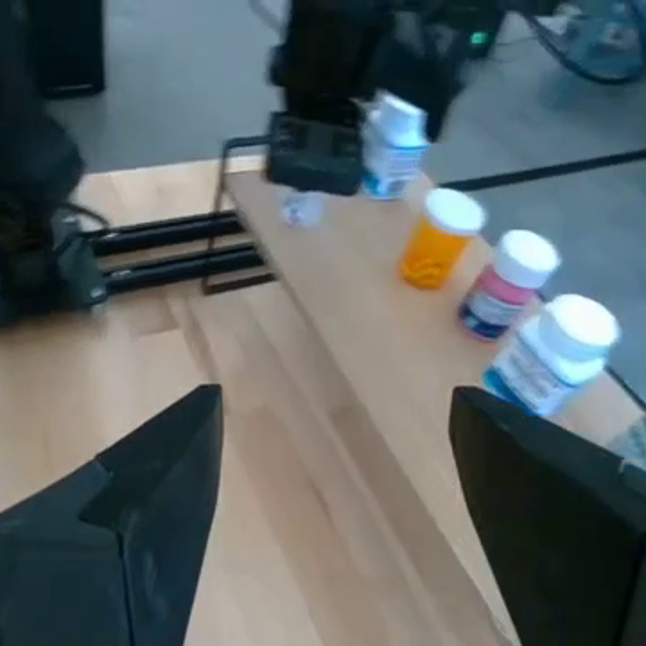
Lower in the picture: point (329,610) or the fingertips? point (329,610)
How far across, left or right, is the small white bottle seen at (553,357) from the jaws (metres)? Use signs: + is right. +0.151
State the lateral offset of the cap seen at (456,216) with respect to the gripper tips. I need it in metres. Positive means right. +0.113
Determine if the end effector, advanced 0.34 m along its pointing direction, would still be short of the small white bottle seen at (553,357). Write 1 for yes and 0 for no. 0
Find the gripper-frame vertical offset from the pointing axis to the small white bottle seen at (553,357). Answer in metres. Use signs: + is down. +0.086
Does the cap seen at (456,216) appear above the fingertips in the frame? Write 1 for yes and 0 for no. 1
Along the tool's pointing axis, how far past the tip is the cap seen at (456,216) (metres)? 0.311
